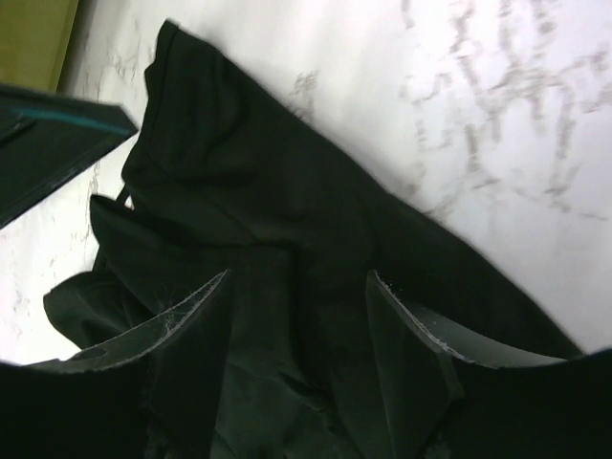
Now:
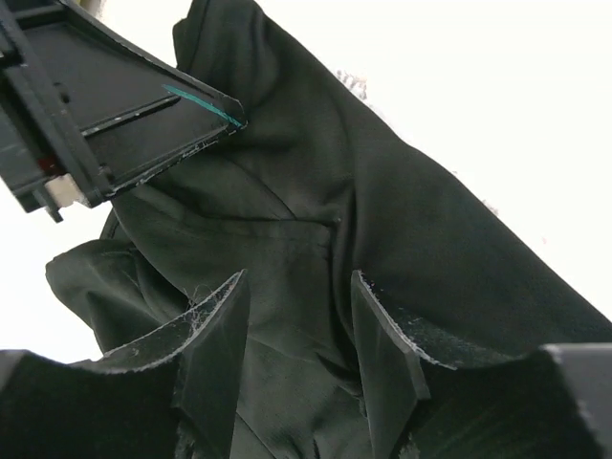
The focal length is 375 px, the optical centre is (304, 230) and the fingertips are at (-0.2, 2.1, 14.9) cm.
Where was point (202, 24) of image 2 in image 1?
[165, 67]
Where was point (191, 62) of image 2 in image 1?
[160, 102]
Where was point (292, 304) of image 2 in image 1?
[257, 325]
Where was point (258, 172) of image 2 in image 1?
[223, 203]
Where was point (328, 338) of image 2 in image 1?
[289, 356]
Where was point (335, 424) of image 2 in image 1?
[301, 438]
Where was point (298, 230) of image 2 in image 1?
[262, 255]
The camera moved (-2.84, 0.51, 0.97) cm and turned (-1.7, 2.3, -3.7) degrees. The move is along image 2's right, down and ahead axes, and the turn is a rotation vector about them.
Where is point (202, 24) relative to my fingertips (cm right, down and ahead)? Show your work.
Same point in image 1: (165, 67)
Lens distortion: small
Without the rotation = (165, 67) rotated by (1.7, -2.3, 3.7) degrees = (157, 42)
Shift in x = 157 - 202 = -45 px
Pixels from centre = 157 - 304 = -147 px
Depth = (focal length * move right - pixels from centre * move ahead) / shift = (375 * (-2.84) - (-147) * 0.97) / (-45) = (-1065 - (-142.59)) / (-45) = -922.41 / (-45) = 20.5 cm
Right of the camera = (x - centre x) * depth / focal length = (202 - 304) * 20.5 / 375 = -5.6 cm
Down from the camera = (y - centre y) * depth / focal length = (24 - 230) * 20.5 / 375 = -11.3 cm
Offset = (right, down, depth) - fingertips = (-5.6, -11.3, 20.5) - (-0.2, 2.1, 14.9) = (-5.4, -13.4, 5.6) cm
If I closed now, would that point be between the fingertips? no
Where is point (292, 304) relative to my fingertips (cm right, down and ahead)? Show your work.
Same point in image 1: (257, 325)
Lens distortion: small
Without the rotation = (257, 325) rotated by (1.7, -2.3, 3.7) degrees = (236, 310)
Shift in x = 236 - 292 = -56 px
Pixels from centre = 236 - 304 = -68 px
Depth = (focal length * move right - pixels from centre * move ahead) / shift = (375 * (-2.84) - (-68) * 0.97) / (-56) = (-1065 - (-65.96)) / (-56) = -999.04 / (-56) = 17.8 cm
Right of the camera = (x - centre x) * depth / focal length = (292 - 304) * 17.8 / 375 = -0.6 cm
Down from the camera = (y - centre y) * depth / focal length = (304 - 230) * 17.8 / 375 = 3.5 cm
Offset = (right, down, depth) - fingertips = (-0.6, 3.5, 17.8) - (-0.2, 2.1, 14.9) = (-0.4, 1.4, 2.9) cm
If I closed now, would that point be between the fingertips? no
